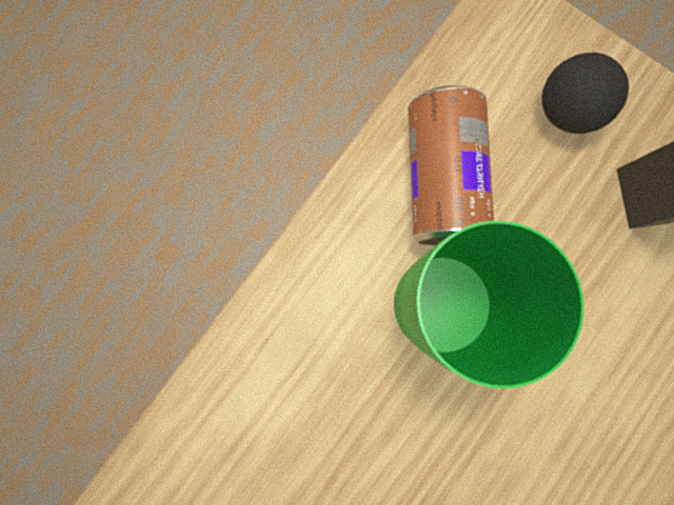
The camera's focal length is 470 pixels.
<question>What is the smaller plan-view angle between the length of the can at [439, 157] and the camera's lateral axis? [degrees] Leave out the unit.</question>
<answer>89</answer>
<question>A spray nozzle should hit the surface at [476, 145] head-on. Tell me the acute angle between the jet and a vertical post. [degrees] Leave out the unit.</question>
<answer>27</answer>
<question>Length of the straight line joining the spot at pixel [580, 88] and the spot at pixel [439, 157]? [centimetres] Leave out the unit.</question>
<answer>13</answer>
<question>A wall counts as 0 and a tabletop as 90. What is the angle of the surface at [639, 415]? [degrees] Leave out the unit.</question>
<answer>90</answer>
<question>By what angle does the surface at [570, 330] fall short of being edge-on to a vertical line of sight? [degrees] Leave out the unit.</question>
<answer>0</answer>
